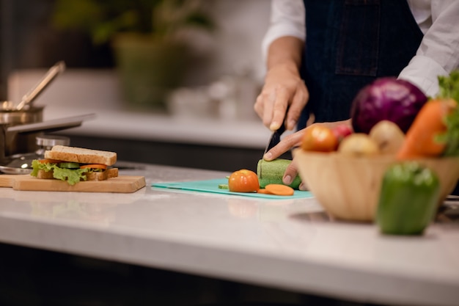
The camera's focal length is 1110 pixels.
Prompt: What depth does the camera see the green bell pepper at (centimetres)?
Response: 141

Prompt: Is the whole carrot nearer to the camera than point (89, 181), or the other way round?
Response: whole carrot

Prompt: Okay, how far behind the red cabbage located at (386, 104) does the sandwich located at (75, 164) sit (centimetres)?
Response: 24

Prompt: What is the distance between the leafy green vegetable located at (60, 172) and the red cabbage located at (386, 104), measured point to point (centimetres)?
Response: 55

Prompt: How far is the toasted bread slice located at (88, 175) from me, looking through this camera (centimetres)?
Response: 181

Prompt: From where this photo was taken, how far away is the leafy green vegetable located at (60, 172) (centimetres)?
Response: 179

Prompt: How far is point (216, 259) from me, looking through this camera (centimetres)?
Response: 138

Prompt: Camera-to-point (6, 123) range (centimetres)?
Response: 202

